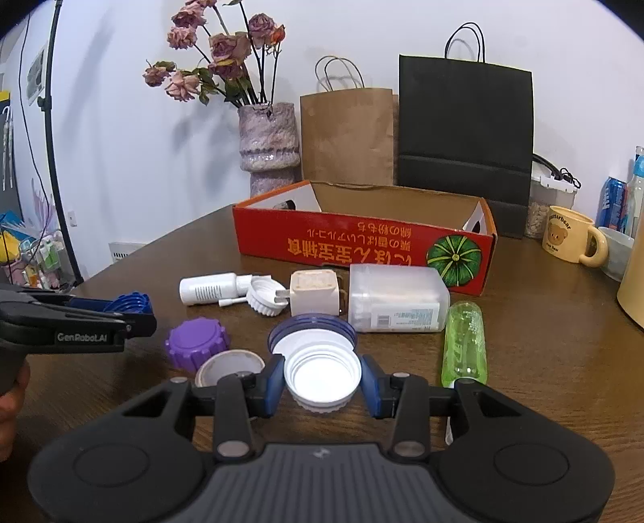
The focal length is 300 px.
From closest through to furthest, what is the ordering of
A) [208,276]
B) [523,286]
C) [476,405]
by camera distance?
[476,405], [208,276], [523,286]

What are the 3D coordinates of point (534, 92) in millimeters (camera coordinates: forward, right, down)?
(410, 454, -426)

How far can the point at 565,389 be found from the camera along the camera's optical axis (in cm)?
17.2

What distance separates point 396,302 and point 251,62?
0.719m

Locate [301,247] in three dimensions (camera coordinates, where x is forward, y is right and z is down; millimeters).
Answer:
(370, -26, -54)

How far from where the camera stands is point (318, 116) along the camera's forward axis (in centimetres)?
56.5

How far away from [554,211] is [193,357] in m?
0.560

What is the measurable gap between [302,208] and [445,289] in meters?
0.364

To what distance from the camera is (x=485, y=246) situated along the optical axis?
26.9 cm

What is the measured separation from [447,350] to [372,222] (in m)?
0.165

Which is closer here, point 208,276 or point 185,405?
point 185,405

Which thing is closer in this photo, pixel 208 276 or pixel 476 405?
pixel 476 405

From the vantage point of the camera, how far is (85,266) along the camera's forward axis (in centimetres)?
128.4

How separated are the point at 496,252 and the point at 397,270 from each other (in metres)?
0.265

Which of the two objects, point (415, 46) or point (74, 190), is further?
point (74, 190)

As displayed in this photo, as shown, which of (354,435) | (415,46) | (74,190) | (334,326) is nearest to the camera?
(354,435)

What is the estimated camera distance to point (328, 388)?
5.15 inches

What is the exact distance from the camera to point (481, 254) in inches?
10.85

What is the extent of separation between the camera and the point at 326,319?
0.828 ft

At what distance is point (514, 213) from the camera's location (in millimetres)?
459

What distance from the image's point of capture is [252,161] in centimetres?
57.6

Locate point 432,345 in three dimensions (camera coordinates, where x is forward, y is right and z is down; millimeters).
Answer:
(234, 91, 45)

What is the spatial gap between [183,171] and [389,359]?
85.9 centimetres
